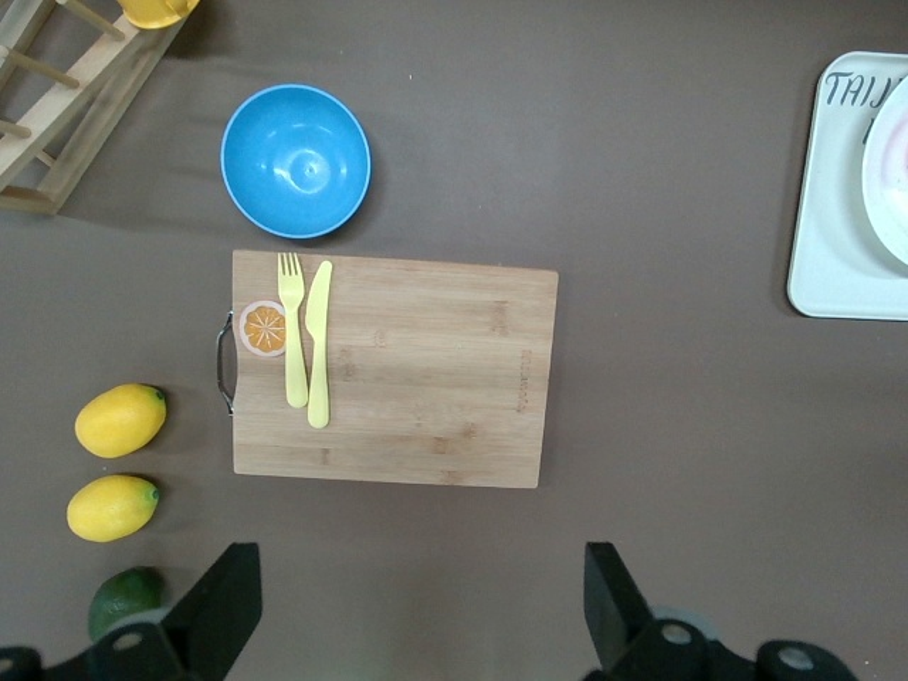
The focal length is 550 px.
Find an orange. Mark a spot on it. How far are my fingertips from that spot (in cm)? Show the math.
Where the fingertips would meet: at (424, 554), depth ≈ 16.4 cm
Orange: at (263, 332), depth ≈ 55.9 cm
Forward = object depth - fingertip depth = 55.9 - 16.4 = 39.5 cm
Right of the fingertips ≈ -18.9 cm
Down from the fingertips ≈ -7.7 cm
Total distance = sqrt(forward^2 + right^2 + down^2) = sqrt(39.5^2 + (-18.9)^2 + (-7.7)^2) = 44.5 cm
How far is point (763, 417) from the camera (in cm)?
61.3
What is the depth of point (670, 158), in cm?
56.3
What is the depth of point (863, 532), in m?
0.64
